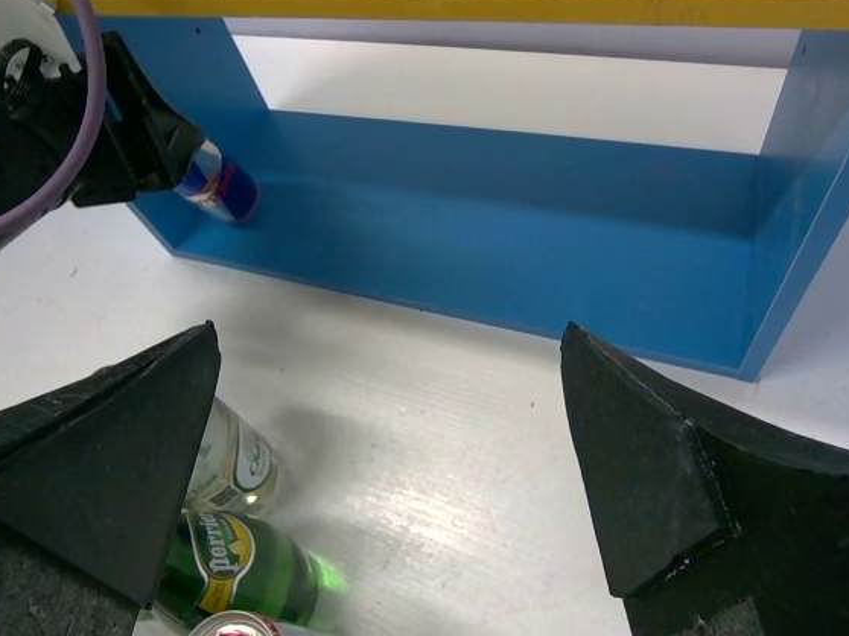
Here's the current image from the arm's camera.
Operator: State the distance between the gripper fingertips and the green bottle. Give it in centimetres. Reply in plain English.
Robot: Approximately 20.7 centimetres.
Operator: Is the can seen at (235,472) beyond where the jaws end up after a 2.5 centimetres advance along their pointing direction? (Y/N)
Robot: Y
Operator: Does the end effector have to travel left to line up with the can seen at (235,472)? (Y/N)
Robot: Y
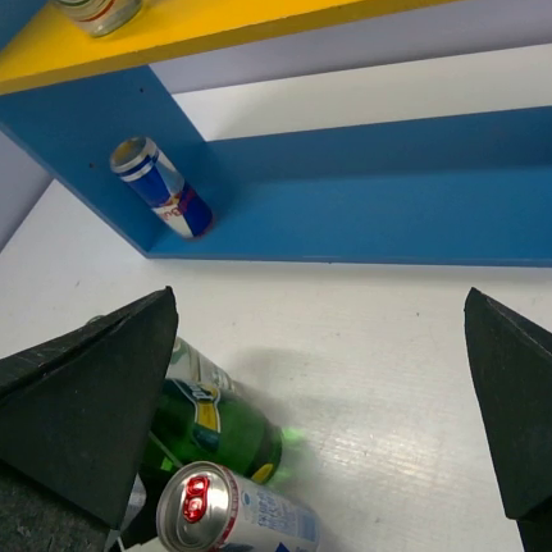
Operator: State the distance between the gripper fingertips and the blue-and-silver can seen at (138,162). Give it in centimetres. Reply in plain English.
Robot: Approximately 44.0 centimetres.
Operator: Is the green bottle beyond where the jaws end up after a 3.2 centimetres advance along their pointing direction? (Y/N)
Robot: Y
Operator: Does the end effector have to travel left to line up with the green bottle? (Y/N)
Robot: Y
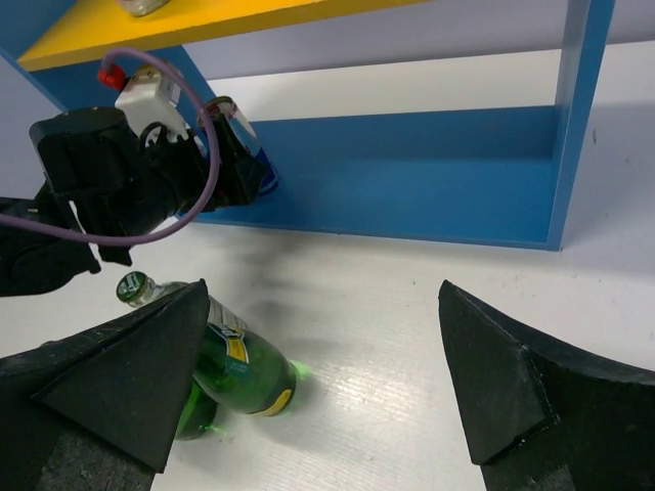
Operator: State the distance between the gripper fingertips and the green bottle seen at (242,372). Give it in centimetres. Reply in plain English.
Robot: Approximately 21.1 centimetres.
